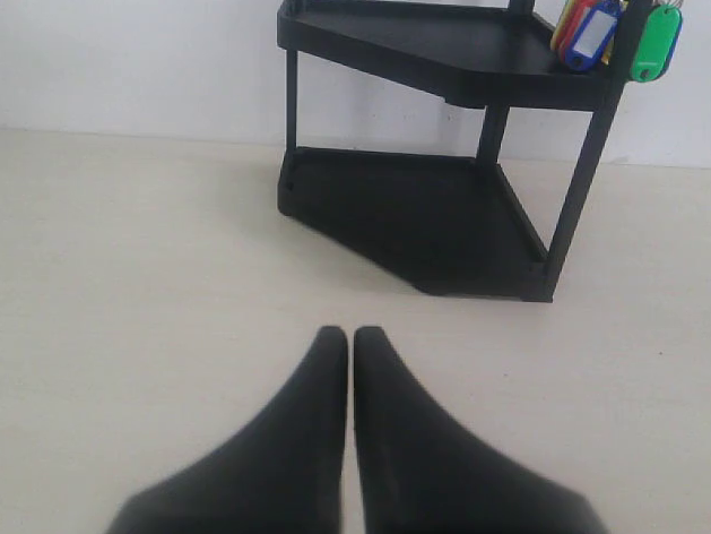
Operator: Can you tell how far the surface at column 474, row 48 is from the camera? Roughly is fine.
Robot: Approximately 41cm.
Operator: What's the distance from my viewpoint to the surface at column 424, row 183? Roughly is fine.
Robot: It's roughly 60cm from the lens.
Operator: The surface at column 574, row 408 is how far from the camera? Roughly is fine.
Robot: The surface at column 574, row 408 sits about 36cm away.
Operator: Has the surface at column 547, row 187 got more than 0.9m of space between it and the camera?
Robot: no
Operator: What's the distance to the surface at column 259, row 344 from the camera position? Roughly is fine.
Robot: Maybe 40cm.
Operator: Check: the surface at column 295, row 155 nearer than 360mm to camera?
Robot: no
